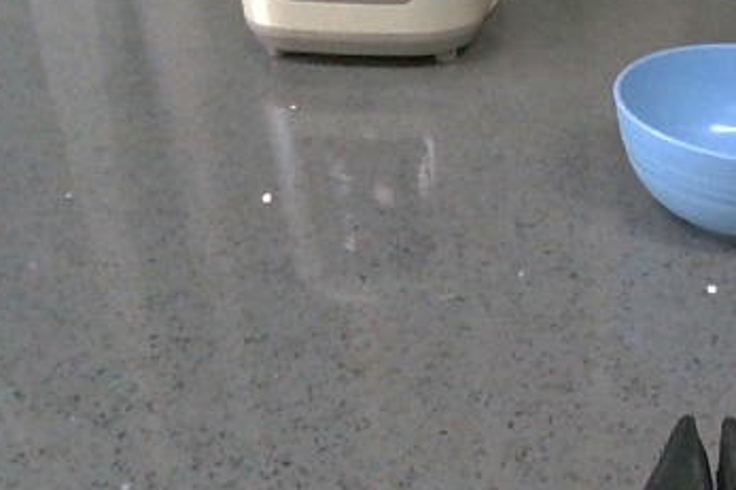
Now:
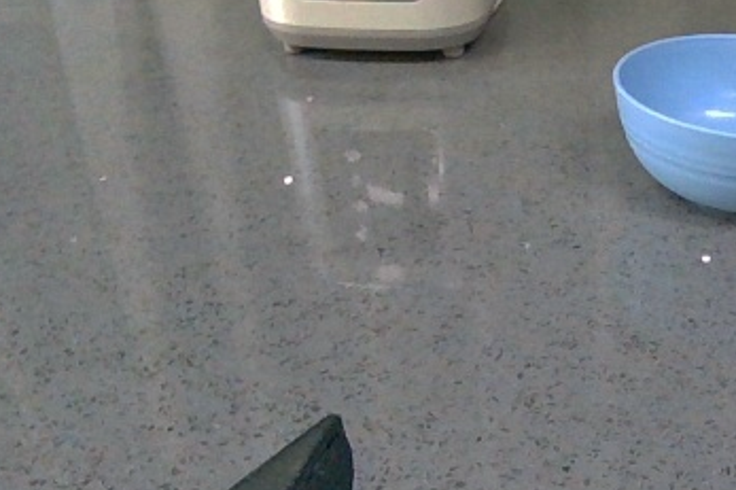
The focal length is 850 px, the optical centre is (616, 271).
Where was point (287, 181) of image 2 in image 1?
[266, 199]
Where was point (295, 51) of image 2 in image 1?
[280, 55]
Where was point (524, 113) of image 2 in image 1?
[520, 124]
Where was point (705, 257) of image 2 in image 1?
[710, 288]
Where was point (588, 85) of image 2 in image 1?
[587, 94]
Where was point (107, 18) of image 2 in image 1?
[84, 16]
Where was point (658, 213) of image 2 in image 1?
[661, 237]
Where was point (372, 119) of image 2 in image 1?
[358, 130]
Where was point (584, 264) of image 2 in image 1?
[581, 295]
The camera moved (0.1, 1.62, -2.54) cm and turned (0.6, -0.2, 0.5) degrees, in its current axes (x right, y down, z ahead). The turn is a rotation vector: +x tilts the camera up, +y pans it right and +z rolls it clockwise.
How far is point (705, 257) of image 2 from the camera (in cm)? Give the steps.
Match in image 1: (710, 288)
Lens distortion: small
With the camera's turn undone = (710, 288) rotated by (-0.6, 0.2, -0.5) degrees = (713, 296)
Parallax in y = 296 - 257 = 39 px
Pixels from centre = 296 - 271 = 25 px
Depth = (focal length * move down - pixels from centre * move ahead) / parallax = (850 * 1.62 - 25 * (-2.54)) / 39 = (1377 - (-63.5)) / 39 = 1440.5 / 39 = 36.9 cm
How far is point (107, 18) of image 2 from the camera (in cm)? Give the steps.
Match in image 1: (84, 16)
Lens distortion: too large to triangulate
Depth ~ 63.9 cm
